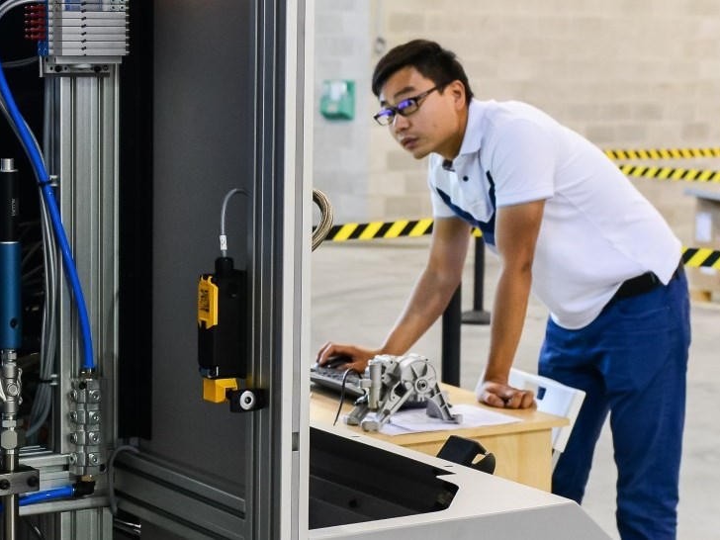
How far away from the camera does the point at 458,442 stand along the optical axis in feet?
7.67

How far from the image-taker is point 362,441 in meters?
2.20

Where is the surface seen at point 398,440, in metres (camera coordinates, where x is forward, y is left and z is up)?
(2.67, -0.06, -0.28)

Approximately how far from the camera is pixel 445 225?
3497 mm

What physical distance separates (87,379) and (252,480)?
26 cm

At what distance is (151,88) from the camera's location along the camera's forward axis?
1.87m

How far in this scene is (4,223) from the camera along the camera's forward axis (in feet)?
6.05

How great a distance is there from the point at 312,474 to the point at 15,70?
653 millimetres

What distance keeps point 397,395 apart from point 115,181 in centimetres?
105

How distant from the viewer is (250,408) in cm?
167

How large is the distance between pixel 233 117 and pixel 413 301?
1771 millimetres

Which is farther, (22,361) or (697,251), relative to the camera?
(697,251)

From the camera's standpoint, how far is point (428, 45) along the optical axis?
10.2 feet

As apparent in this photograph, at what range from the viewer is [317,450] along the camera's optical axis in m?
2.21

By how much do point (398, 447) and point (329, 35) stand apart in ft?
26.0

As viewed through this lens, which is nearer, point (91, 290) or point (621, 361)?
point (91, 290)

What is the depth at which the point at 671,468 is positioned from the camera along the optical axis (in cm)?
330

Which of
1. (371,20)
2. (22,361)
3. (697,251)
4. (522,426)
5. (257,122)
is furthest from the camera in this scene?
(371,20)

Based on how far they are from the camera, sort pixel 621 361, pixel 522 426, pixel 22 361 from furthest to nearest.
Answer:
1. pixel 621 361
2. pixel 522 426
3. pixel 22 361

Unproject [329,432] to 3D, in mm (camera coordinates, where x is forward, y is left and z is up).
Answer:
(2231, 41, -221)

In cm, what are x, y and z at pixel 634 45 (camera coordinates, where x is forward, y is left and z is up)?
(1049, -172, 141)

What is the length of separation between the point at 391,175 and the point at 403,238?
0.94 meters

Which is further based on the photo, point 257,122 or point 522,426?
point 522,426
